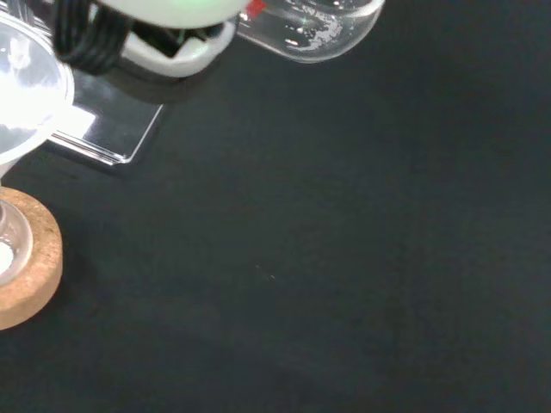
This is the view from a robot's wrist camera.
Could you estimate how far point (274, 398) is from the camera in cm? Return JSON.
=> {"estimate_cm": 32.9}
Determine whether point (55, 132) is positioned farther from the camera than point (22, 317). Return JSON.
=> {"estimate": true}
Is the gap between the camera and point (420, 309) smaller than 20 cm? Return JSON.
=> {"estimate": false}
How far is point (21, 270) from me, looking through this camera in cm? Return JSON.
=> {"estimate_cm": 28.9}
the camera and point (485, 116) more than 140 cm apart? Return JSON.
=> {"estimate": false}
